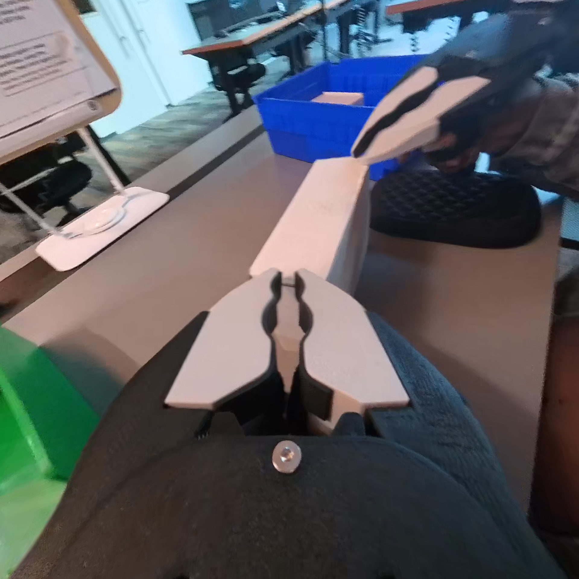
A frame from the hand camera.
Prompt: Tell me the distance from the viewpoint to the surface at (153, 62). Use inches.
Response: 150.1

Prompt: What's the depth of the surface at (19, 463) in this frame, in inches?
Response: 8.5

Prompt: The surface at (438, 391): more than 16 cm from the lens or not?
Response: no

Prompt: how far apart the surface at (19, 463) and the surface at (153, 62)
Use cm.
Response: 550.4

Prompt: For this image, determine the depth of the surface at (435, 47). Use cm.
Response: 256.0

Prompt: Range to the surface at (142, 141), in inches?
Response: 132.4

